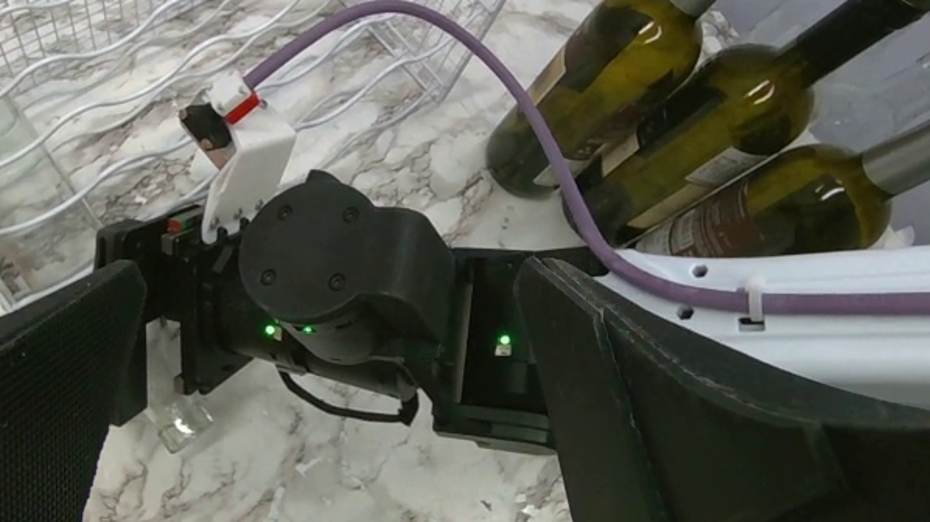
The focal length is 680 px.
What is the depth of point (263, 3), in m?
0.60
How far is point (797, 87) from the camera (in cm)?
39.2
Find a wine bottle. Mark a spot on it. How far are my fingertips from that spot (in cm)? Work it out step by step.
Where the fingertips would meet: pixel (332, 273), depth ~ 14.9 cm
Wine bottle: pixel (736, 114), depth ~ 40.8 cm
Ahead = object depth - fingertip depth = 40.8 - 14.9 = 25.9 cm
Right of the fingertips ~ 23.3 cm
Down from the fingertips ~ -6.4 cm
Total distance = sqrt(ahead**2 + right**2 + down**2) = sqrt(25.9**2 + 23.3**2 + (-6.4)**2) = 35.4 cm
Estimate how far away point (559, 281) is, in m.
0.13
